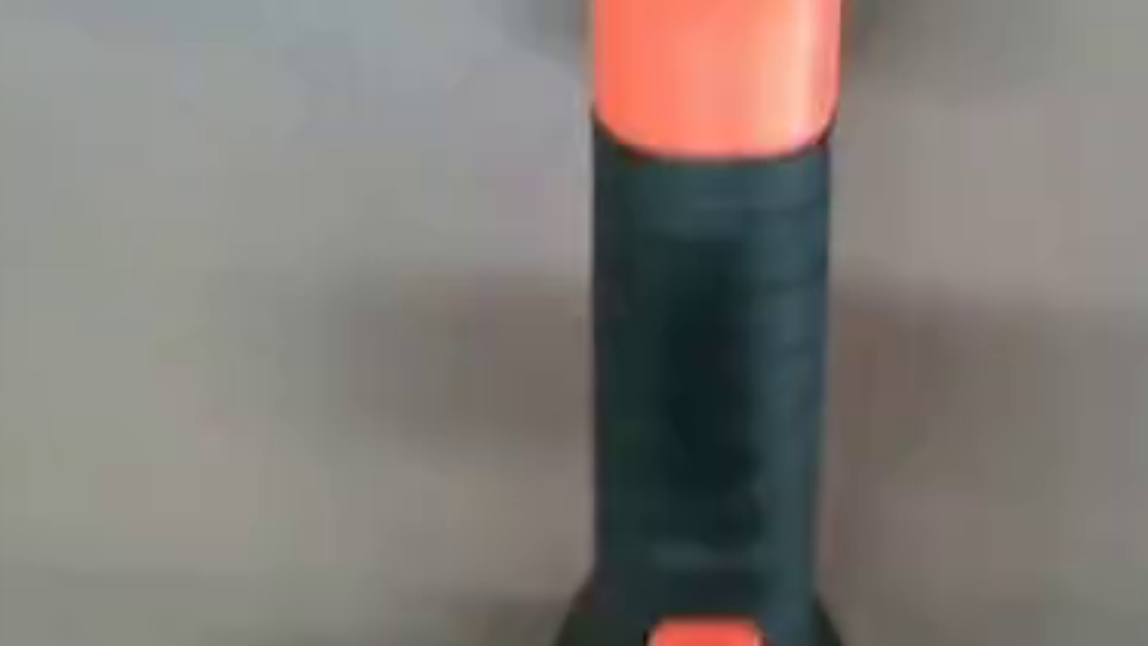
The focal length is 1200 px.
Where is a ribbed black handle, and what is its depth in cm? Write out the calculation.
Location: (709, 247)
Edges: (712, 161), (712, 576)
Size in pixels = 576 - 161 = 415 px
Actual size ≈ 5.4 cm
Distance = focal length * actual size / size in pixels = 1200 * 5.4 / 415 = 15.6 cm
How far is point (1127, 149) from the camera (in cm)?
21.6
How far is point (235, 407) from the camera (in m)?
0.219
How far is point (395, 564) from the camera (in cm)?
22.5
